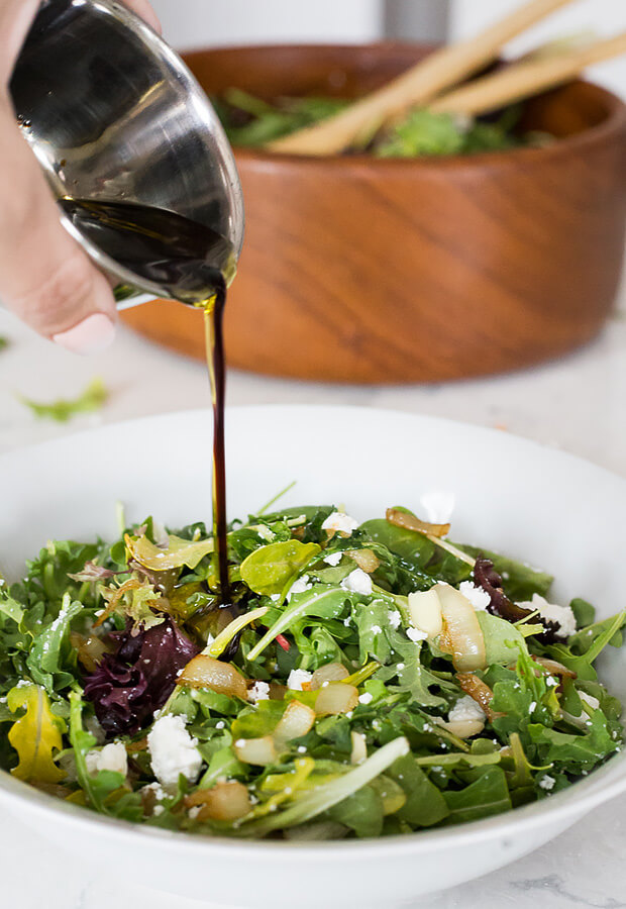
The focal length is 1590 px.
In camera coordinates, the purple radicchio leaf at (137, 677) has a depth of 567 millimeters.
The distance from the camera to the caramelized onion slice at (460, 630) is 568 millimeters.
When the spot at pixel (72, 49) and the arugula leaf at (329, 791) are compared by distance to the camera, the closer is the arugula leaf at (329, 791).
The estimated depth of the crumbled feta cheese at (173, 750) from the camera is 525 millimeters.
The range from the camera to the spot at pixel (291, 655) is 574 millimeters.
The camera sees the spot at pixel (294, 624) at a depth of 566 millimeters.
